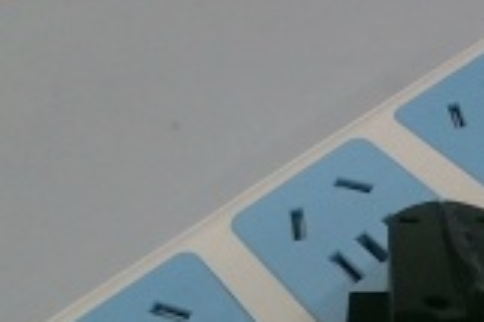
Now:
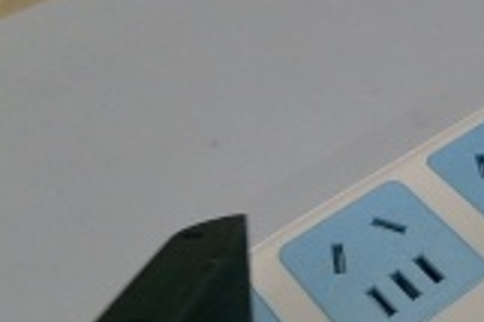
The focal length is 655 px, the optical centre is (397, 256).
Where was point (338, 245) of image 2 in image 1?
[297, 210]
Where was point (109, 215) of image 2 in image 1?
[64, 208]
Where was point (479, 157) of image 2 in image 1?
[452, 107]
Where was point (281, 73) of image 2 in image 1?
[244, 50]
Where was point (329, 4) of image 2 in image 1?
out of view
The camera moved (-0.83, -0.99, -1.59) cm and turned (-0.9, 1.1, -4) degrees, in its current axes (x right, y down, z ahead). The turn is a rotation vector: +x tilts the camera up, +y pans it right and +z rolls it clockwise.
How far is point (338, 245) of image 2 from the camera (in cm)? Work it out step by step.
Match in image 1: (297, 210)
Lens distortion: small
Without the rotation = (297, 210) rotated by (0.9, -1.1, 4) degrees = (288, 192)
Shift in y = 192 - 245 = -53 px
Pixels from centre = 192 - 256 = -64 px
Depth = (focal length · move down - pixels from centre · move ahead) / shift = (655 · (-0.99) - (-64) · (-1.59)) / (-53) = (-648.45 - 101.76) / (-53) = -750.21 / (-53) = 14.2 cm
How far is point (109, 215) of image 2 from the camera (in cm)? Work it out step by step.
Match in image 1: (64, 208)
Lens distortion: small
Without the rotation = (64, 208) rotated by (0.9, -1.1, 4) degrees = (52, 173)
Shift in x = 52 - 109 = -57 px
Pixels from centre = 52 - 397 = -345 px
Depth = (focal length · move right - pixels from centre · move ahead) / shift = (655 · (-0.83) - (-345) · (-1.59)) / (-57) = (-543.65 - 548.55) / (-57) = -1092.2 / (-57) = 19.2 cm
